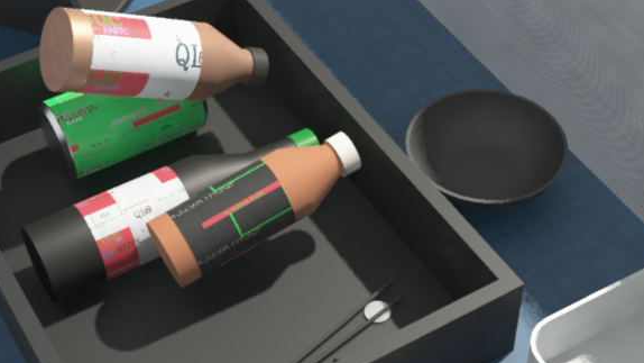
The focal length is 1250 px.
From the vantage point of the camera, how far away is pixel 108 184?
3.289ft

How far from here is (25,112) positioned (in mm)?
1030

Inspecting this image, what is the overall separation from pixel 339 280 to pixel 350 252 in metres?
0.029

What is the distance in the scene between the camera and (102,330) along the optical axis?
2.960 feet

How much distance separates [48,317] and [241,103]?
0.261m

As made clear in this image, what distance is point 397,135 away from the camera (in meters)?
1.040

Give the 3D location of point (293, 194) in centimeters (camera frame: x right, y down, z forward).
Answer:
(-2.0, 1.0, 88.6)

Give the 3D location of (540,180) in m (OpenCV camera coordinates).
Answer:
(0.172, -0.001, 0.986)

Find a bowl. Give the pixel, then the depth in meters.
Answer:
(487, 148), 1.022 meters

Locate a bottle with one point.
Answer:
(143, 56)

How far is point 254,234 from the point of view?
88.4 centimetres

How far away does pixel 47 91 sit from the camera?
1028 millimetres

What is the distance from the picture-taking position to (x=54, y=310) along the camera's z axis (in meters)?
0.916

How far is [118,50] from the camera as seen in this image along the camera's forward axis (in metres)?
0.899
